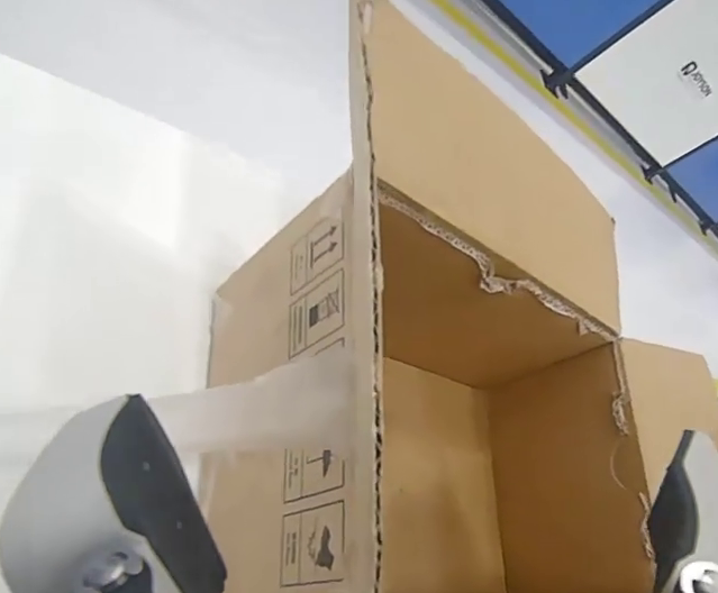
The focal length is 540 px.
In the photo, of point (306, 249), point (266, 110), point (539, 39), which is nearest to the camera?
point (306, 249)

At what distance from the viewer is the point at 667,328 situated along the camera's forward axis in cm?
309.7

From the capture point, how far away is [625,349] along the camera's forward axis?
1.443 ft

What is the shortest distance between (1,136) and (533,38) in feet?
9.547

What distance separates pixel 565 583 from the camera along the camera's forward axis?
1.335 ft

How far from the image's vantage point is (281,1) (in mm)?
1708

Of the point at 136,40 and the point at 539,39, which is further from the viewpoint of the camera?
the point at 539,39

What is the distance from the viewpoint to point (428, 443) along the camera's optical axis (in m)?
0.467

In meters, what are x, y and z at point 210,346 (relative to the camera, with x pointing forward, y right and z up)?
(0.382, -0.102, -0.035)

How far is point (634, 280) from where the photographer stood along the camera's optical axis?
9.740ft

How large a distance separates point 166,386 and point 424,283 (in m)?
0.181

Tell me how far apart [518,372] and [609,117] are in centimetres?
334.6

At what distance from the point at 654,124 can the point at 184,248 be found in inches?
146.91

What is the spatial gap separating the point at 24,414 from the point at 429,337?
282mm

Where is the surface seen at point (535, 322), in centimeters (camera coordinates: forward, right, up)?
(42.0, 14.0, -2.0)

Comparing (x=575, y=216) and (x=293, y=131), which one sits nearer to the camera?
(x=575, y=216)

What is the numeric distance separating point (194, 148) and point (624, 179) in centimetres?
355.5

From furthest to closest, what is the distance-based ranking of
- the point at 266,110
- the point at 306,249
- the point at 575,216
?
the point at 266,110, the point at 575,216, the point at 306,249

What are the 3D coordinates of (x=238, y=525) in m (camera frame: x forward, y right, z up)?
(0.236, -0.056, -0.103)

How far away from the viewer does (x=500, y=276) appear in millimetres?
368

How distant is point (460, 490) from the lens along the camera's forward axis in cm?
46.6

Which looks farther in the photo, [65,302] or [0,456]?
[65,302]

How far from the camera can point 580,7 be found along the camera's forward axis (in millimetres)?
2679
